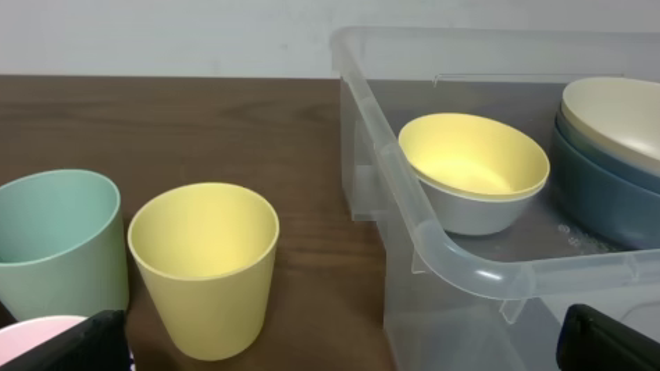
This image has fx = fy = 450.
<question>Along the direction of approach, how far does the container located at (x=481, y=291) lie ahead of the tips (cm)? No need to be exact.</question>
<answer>5 centimetres</answer>
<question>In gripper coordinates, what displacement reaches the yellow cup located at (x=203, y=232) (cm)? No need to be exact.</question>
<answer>8 centimetres left, 8 centimetres down and 16 centimetres forward</answer>
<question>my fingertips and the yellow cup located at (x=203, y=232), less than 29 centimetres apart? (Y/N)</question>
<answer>Y</answer>
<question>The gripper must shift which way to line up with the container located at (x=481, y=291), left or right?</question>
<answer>right</answer>
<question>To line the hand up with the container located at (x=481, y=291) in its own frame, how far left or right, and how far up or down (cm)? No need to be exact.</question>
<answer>5 centimetres right and 3 centimetres down</answer>
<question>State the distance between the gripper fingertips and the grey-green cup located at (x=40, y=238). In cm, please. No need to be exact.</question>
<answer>25 centimetres</answer>
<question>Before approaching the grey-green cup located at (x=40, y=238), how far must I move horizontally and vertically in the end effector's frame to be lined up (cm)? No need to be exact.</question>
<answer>18 centimetres left and 8 centimetres down</answer>
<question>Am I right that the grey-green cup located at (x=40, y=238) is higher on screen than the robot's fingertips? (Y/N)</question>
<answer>Y</answer>
